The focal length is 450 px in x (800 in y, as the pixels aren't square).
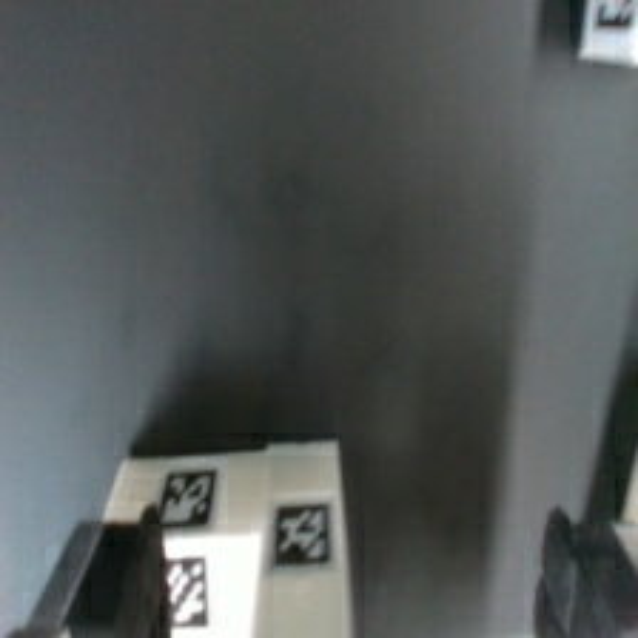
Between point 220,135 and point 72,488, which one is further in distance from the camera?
point 72,488

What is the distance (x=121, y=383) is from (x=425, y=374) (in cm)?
12.4

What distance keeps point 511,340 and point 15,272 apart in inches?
7.68

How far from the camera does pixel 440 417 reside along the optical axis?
0.629ft

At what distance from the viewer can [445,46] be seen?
0.16m

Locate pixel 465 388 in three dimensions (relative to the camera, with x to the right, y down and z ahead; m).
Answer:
(0.060, 0.018, 0.190)

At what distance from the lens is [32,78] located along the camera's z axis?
6.20 inches

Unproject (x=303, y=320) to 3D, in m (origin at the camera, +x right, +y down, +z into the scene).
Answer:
(-0.008, 0.002, 0.180)

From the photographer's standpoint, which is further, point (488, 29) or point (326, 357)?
point (326, 357)

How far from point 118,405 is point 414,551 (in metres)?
0.13

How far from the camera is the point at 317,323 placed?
0.593 feet

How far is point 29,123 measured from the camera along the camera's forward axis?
0.16 meters

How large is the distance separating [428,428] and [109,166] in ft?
0.46

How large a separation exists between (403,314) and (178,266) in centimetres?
8.9

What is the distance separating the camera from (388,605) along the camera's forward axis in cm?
21.0

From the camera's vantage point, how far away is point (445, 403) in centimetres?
19.1

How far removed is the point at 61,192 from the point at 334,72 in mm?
103

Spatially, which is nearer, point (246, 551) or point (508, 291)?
point (246, 551)

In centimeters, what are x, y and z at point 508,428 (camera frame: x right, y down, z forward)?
(8.0, 2.8, 19.5)

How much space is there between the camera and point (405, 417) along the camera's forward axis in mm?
191

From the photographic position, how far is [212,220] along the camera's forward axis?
0.560 ft
